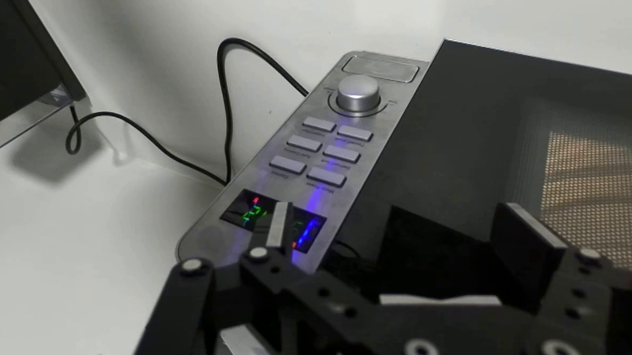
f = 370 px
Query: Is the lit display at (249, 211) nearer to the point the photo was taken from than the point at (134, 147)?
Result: Yes.
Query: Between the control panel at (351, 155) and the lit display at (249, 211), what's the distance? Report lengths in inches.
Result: 2.9 inches.
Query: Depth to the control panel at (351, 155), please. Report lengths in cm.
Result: 23.1 centimeters.
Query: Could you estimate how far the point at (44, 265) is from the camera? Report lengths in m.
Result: 0.593 meters.
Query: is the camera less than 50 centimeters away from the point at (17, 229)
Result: No.
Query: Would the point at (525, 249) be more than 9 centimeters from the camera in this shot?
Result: Yes.
